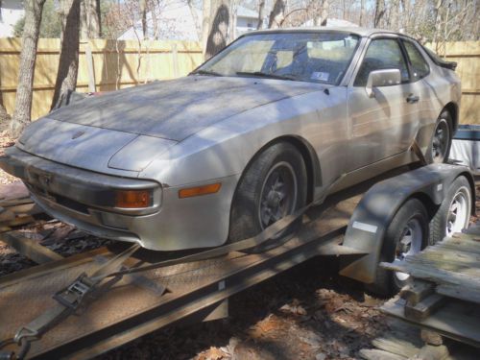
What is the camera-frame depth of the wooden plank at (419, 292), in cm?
260.7
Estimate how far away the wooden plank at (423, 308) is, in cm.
255.3
